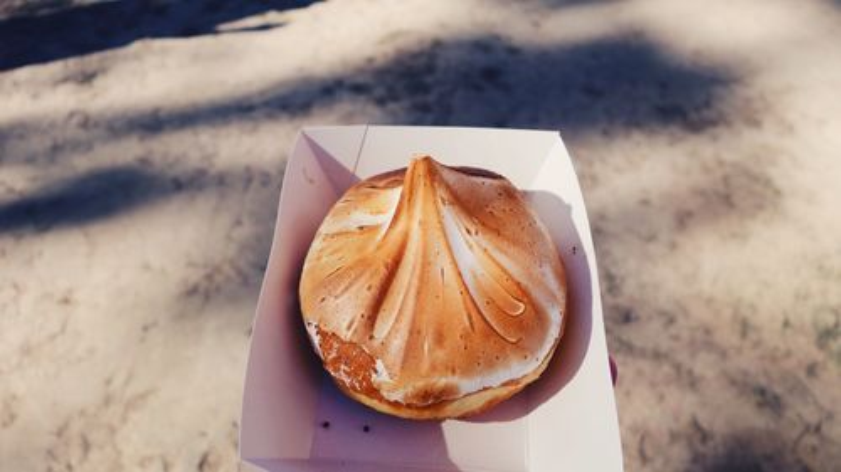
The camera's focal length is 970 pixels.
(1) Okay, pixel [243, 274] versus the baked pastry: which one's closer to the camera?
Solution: That would be the baked pastry.
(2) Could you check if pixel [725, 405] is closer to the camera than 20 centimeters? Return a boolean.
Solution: false
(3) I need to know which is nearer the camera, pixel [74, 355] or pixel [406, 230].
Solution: Pixel [406, 230], I think.
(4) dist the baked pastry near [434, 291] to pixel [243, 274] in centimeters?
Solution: Around 16.5 centimeters.
